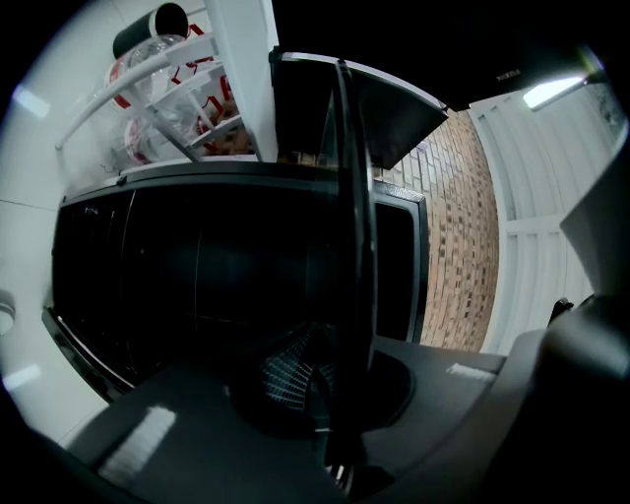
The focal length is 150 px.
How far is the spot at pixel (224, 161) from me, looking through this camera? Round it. 6 inches.
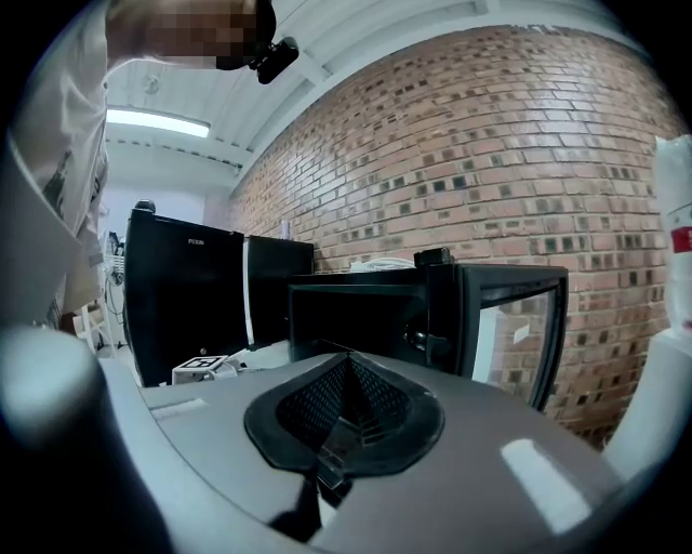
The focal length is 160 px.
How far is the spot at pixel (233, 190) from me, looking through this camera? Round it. 85 inches.
